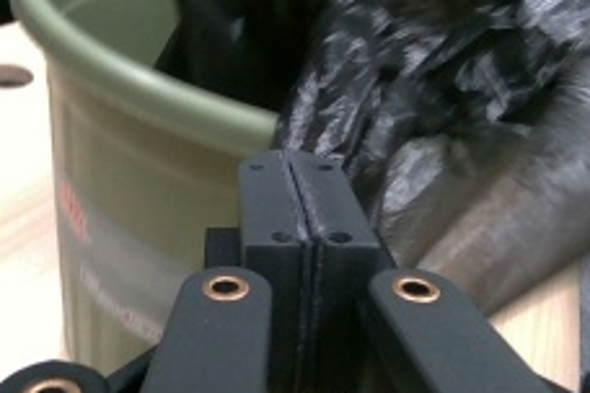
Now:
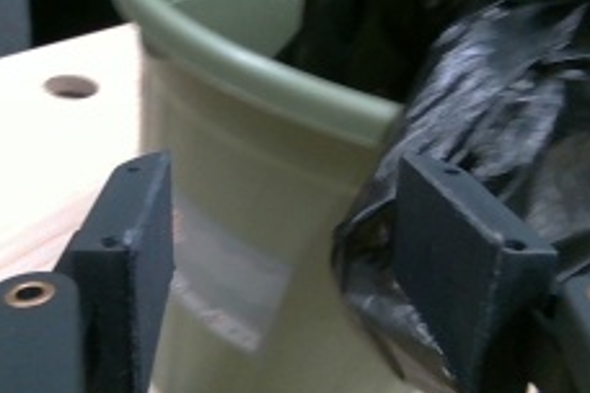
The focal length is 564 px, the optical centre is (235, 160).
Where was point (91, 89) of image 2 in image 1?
[27, 77]
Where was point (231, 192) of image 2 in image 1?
[131, 197]
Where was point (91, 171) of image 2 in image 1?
[24, 164]
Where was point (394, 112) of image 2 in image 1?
[272, 123]
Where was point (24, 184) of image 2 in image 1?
out of view
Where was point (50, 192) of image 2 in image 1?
out of view
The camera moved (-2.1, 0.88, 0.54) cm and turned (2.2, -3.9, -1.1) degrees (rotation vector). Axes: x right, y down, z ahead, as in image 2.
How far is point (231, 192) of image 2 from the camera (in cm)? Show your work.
Match in image 1: (131, 197)
Lens distortion: small
Corrected for the turn = (131, 197) rotated by (-2.2, 3.9, 1.1) degrees = (169, 217)
Shift in x = 169 - 231 = -62 px
Pixels from centre = 169 - 235 = -66 px
Depth = (focal length · move right - pixels from centre · move ahead) / shift = (564 · (-2.1) - (-66) · 0.54) / (-62) = (-1184.4 - (-35.64)) / (-62) = -1148.76 / (-62) = 18.5 cm
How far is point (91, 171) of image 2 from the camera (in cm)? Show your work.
Match in image 1: (24, 164)
Lens distortion: small
Corrected for the turn = (24, 164) rotated by (-2.2, 3.9, 1.1) degrees = (66, 182)
Shift in x = 66 - 91 = -25 px
Pixels from centre = 66 - 235 = -169 px
Depth = (focal length · move right - pixels from centre · move ahead) / shift = (564 · (-2.1) - (-169) · 0.54) / (-25) = (-1184.4 - (-91.26)) / (-25) = -1093.14 / (-25) = 43.7 cm
